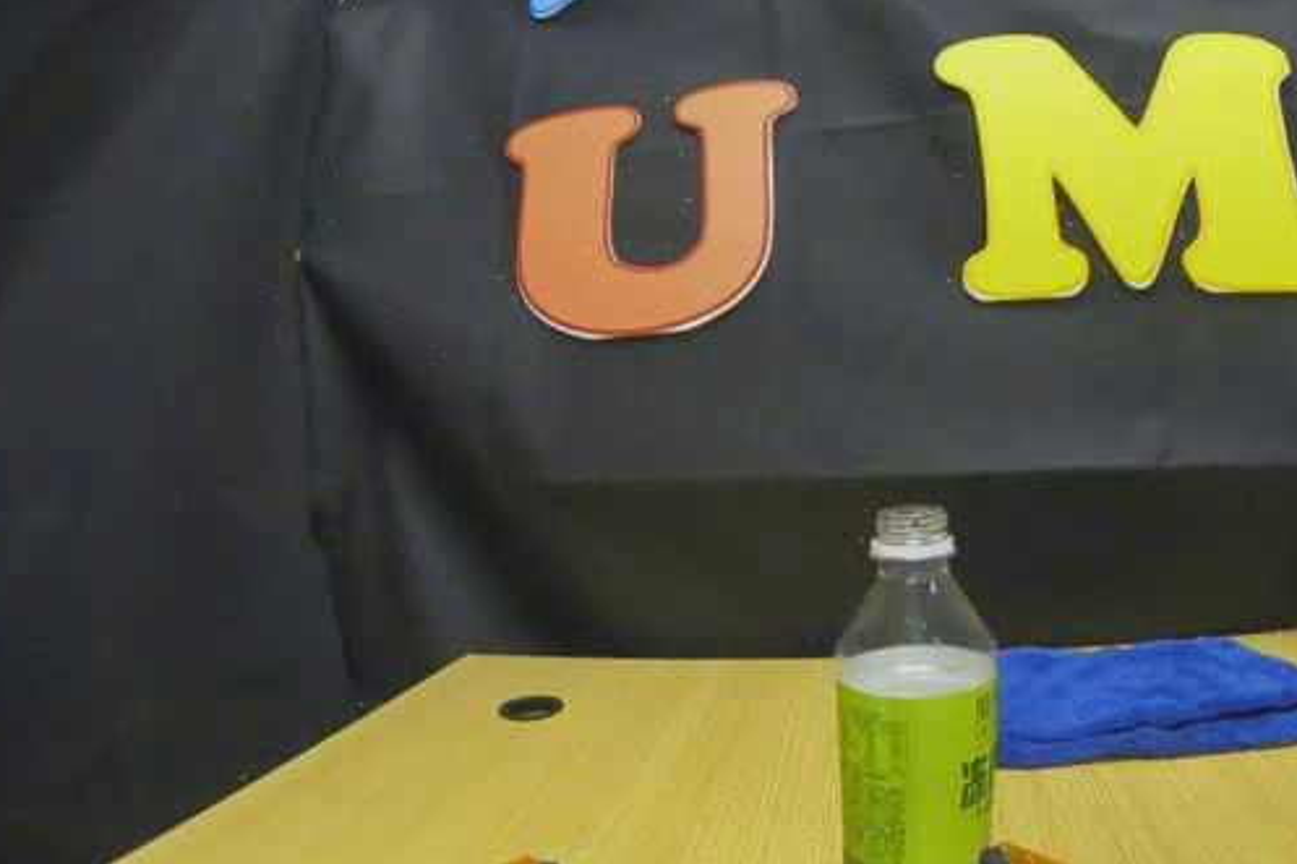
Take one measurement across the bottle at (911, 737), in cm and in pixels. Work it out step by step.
Actual span ~ 5.2 cm
Endpoints: (839, 737), (995, 737)
Span in the image = 995 - 839 = 156 px
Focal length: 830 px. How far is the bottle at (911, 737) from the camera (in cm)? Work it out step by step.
Distance from the camera = focal length * actual span / span in the image = 830 * 5.2 / 156 = 27.7 cm
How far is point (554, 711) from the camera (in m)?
0.616
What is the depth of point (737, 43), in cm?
68.5
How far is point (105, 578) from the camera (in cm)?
60.9
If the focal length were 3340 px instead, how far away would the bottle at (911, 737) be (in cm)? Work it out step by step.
Distance from the camera = focal length * actual span / span in the image = 3340 * 5.2 / 156 = 111.3 cm
